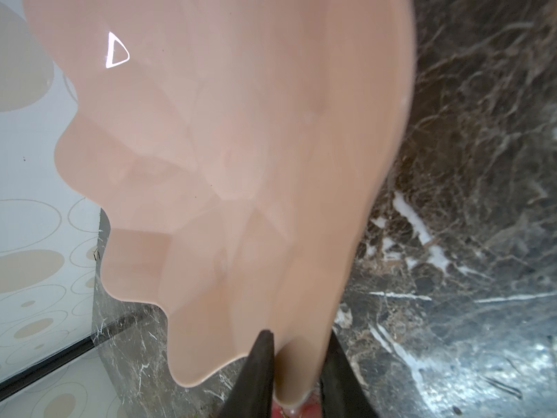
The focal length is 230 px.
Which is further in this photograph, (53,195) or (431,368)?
(53,195)

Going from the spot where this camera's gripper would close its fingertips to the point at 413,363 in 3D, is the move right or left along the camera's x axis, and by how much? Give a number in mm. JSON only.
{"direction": "right", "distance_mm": 65}

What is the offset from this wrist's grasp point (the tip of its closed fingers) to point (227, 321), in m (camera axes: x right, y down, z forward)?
(-0.037, 0.013, 0.049)

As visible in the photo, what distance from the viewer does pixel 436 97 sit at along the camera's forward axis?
0.089m

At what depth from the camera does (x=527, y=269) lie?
8.2 cm

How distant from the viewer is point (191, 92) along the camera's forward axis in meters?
0.168

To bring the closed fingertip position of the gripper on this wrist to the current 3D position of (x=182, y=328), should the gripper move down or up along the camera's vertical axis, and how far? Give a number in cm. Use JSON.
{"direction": "down", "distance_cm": 2.2}

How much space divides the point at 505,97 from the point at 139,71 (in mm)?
210

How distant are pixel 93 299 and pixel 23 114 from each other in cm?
48.8

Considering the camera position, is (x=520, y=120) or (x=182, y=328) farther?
(x=182, y=328)

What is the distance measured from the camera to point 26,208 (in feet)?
1.133

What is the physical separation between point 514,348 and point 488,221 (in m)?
0.052

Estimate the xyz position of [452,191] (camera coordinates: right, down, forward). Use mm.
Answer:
(73, -7, 92)

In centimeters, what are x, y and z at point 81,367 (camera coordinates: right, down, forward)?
(-55.9, 42.4, 72.6)

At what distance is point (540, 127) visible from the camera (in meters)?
0.072

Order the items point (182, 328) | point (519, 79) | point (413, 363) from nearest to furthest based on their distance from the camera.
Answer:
point (519, 79), point (413, 363), point (182, 328)

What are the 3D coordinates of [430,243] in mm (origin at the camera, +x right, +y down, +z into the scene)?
(70, 15, 102)

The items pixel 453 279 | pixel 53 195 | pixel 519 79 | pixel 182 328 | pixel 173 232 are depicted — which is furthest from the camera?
pixel 53 195

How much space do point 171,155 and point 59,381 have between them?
2.807ft

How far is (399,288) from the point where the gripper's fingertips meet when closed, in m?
0.060

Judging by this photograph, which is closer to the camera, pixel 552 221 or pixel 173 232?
pixel 552 221

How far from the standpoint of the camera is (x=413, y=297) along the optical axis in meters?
0.112

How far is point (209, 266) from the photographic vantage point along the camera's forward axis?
17.1 centimetres

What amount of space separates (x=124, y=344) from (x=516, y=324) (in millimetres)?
610

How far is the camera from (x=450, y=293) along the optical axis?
3.98 inches

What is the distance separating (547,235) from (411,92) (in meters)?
0.071

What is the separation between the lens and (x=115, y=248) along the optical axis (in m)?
0.194
